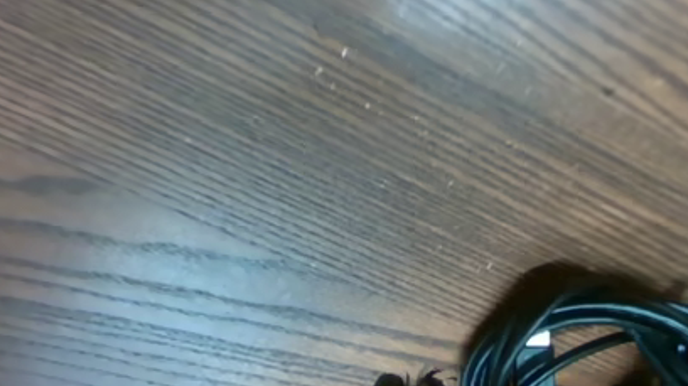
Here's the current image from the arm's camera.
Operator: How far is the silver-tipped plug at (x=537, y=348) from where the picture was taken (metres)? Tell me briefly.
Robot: Looks like 0.210 metres.
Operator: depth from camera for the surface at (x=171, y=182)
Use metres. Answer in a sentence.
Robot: The camera is 0.203 metres from the surface at (x=171, y=182).
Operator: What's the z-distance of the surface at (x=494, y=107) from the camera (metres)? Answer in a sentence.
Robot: It's roughly 0.190 metres from the lens.
